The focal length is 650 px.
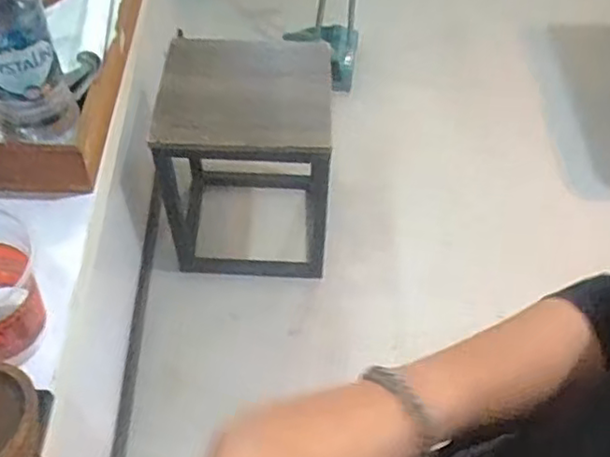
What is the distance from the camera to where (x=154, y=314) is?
158.1cm

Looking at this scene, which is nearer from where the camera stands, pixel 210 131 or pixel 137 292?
pixel 210 131

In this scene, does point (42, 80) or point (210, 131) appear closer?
point (42, 80)

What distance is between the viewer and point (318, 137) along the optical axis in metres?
1.232

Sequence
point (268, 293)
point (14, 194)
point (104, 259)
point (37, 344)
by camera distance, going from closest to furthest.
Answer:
point (37, 344)
point (14, 194)
point (104, 259)
point (268, 293)

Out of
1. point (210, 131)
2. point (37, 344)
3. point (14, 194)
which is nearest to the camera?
point (37, 344)

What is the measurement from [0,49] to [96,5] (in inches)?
6.74

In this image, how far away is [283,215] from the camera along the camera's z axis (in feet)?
5.917

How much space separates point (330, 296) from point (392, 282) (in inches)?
10.36

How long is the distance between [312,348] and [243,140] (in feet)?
2.462

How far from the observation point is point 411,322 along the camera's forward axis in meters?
1.885

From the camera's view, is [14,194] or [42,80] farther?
[14,194]

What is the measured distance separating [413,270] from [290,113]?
0.838 meters

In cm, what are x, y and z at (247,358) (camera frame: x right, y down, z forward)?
(-15.2, 34.3, 171.4)

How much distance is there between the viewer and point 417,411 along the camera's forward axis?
0.302 meters

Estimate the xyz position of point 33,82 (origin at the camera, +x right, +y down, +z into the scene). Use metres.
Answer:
(-0.213, -0.115, 0.512)

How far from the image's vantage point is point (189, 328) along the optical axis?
1624 mm

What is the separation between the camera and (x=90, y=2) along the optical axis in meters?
0.641

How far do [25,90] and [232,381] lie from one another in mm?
1313

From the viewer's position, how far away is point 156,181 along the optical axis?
150.9 centimetres

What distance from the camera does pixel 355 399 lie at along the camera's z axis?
0.309 m

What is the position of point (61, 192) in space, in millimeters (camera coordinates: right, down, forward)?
(-218, -32, 584)

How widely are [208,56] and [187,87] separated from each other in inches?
3.83
